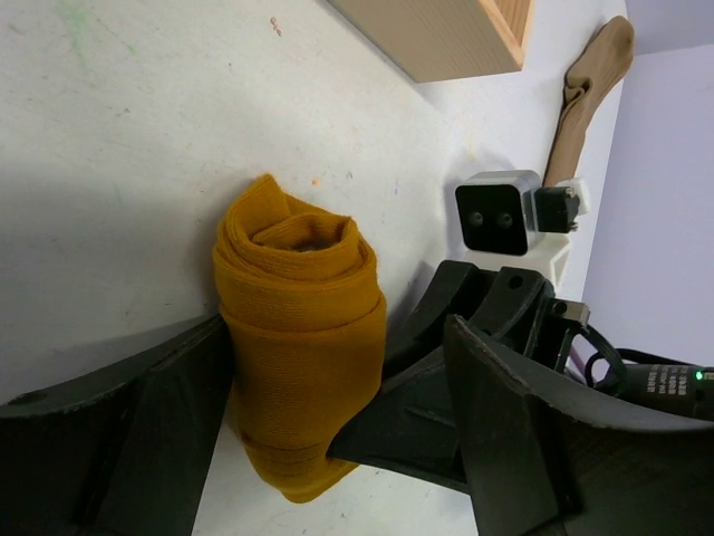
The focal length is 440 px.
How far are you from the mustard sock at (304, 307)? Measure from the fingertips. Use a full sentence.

Measured at the fingertips, my distance to the mustard sock at (304, 307) is 2.9 centimetres.

